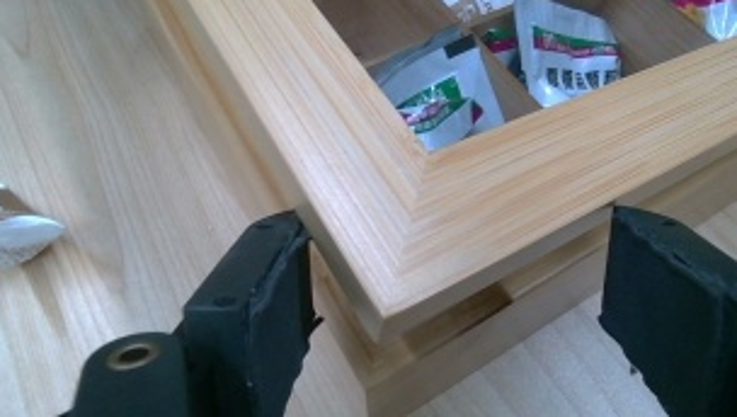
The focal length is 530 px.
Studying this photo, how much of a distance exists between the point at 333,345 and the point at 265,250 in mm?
115

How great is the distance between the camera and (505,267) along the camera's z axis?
3.41 inches

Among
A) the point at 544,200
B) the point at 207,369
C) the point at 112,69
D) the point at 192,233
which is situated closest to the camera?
the point at 207,369

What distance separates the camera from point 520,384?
0.597 ft

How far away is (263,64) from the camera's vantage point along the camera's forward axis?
0.10m

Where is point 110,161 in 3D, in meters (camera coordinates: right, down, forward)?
(-0.109, -0.020, 0.233)

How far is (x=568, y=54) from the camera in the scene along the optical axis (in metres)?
0.18

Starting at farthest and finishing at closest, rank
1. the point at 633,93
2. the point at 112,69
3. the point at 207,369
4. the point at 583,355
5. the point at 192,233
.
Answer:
the point at 112,69 → the point at 192,233 → the point at 583,355 → the point at 633,93 → the point at 207,369

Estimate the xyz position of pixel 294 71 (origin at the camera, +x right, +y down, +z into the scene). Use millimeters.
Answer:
(-14, -26, 102)

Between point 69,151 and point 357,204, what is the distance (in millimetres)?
197

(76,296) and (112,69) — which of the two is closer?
(76,296)

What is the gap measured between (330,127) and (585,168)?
0.155ft

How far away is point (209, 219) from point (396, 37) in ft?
0.34

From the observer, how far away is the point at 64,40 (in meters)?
0.27

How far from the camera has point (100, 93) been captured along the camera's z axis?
25.3 cm

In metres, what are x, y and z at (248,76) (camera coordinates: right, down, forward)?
(-0.022, -0.024, 0.100)

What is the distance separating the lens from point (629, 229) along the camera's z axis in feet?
0.28

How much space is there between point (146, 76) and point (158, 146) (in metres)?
0.04

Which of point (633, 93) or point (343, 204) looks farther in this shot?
point (633, 93)

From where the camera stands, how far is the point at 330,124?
0.312 feet

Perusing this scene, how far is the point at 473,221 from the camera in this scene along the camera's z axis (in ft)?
0.29

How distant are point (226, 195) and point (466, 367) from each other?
12.0 centimetres
